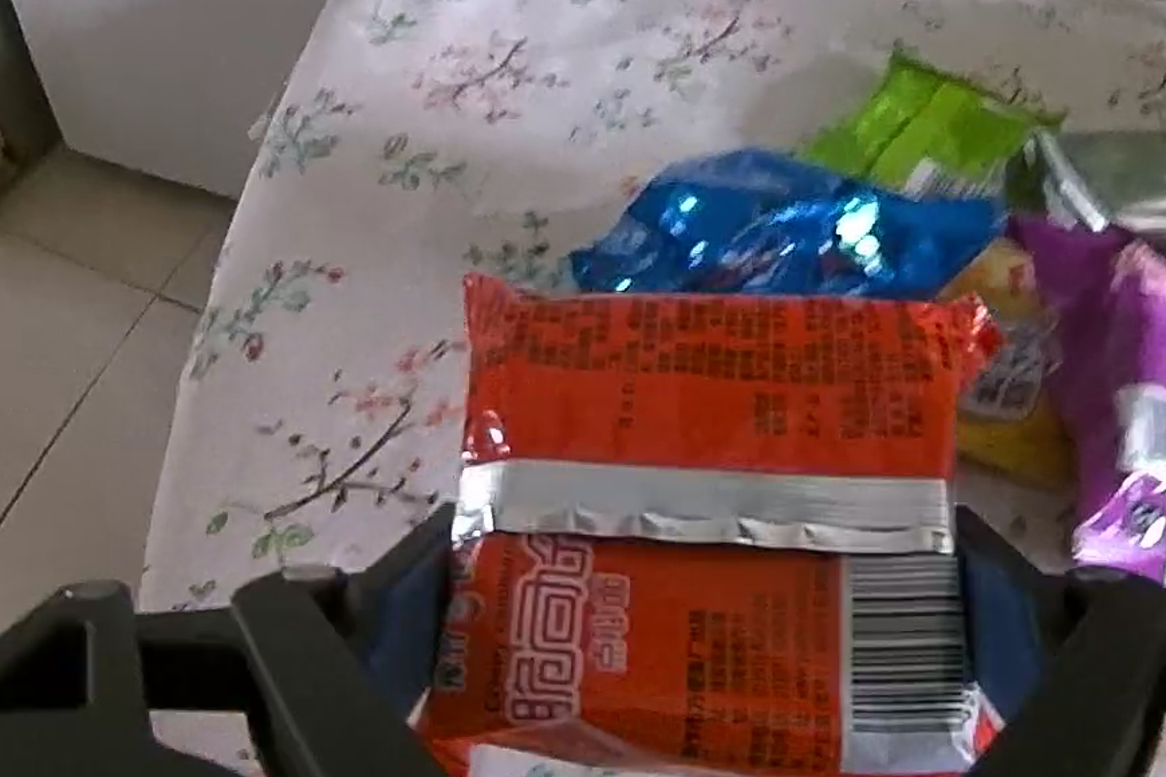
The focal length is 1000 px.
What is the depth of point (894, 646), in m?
0.114
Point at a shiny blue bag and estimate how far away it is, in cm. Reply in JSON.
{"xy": [747, 219], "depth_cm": 21.3}
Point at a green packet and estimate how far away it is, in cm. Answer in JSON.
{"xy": [933, 134], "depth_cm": 32.4}
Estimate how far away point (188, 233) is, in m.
0.633
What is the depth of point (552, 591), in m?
0.119
